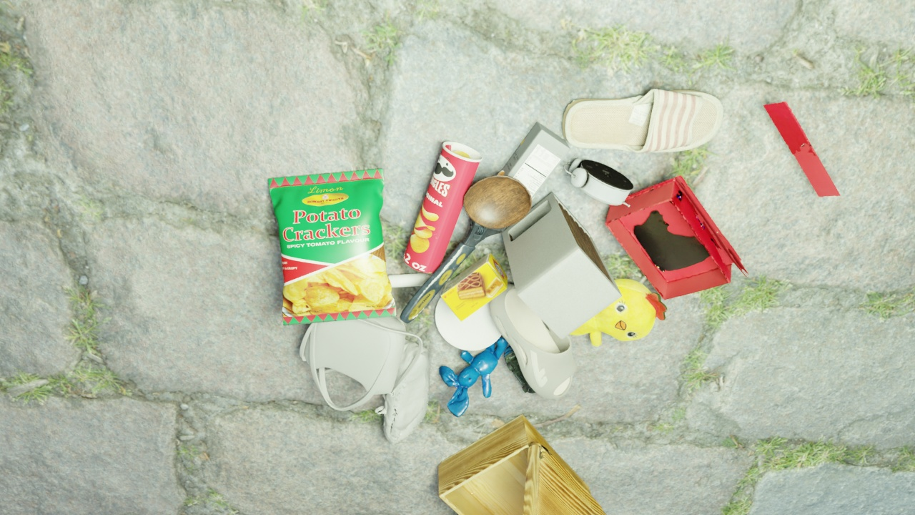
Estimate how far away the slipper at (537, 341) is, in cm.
122.4
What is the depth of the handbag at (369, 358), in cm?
121.1
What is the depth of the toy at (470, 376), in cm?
127.6
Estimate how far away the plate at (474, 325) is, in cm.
123.9
